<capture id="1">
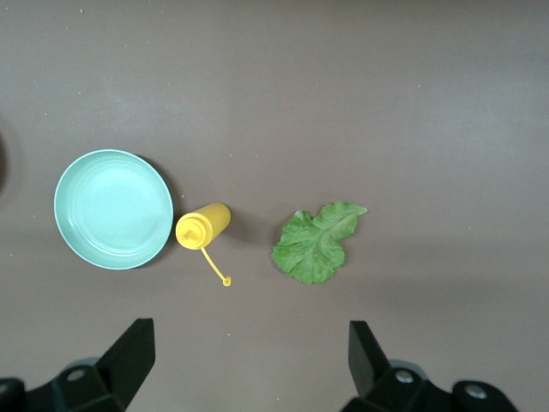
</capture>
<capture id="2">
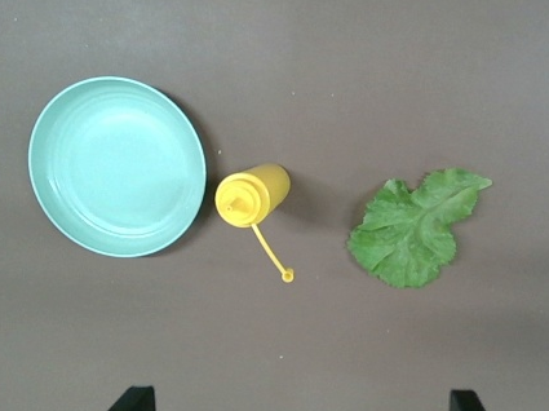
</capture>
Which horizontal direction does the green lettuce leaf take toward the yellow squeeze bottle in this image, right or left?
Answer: Left
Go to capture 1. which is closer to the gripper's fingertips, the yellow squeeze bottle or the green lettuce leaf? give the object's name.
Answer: The yellow squeeze bottle
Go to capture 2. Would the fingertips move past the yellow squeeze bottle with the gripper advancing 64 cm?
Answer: Yes
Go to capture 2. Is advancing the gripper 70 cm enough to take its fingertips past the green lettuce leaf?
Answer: Yes
